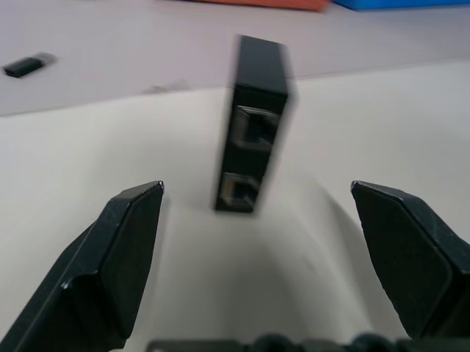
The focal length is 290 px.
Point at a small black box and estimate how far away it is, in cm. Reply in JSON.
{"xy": [260, 91], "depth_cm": 7.9}
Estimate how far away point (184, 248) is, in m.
0.10
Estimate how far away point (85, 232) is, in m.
0.07
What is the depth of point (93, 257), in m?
0.06
